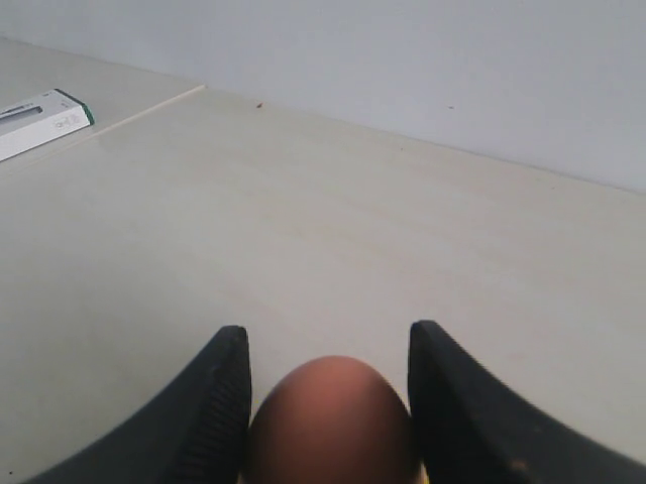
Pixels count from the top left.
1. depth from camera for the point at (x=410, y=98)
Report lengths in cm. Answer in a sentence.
The depth at the point at (x=410, y=98) is 40.1 cm.
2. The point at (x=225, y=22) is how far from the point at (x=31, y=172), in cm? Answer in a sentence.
The distance of the point at (x=31, y=172) from the point at (x=225, y=22) is about 24.5 cm.
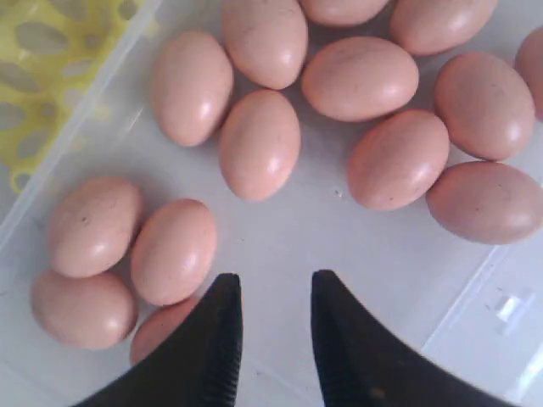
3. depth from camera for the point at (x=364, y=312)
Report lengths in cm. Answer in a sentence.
The depth at the point at (x=364, y=312) is 9.1 cm.
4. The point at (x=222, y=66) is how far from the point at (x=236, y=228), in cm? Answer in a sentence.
The distance of the point at (x=236, y=228) from the point at (x=222, y=66) is about 9.7 cm.
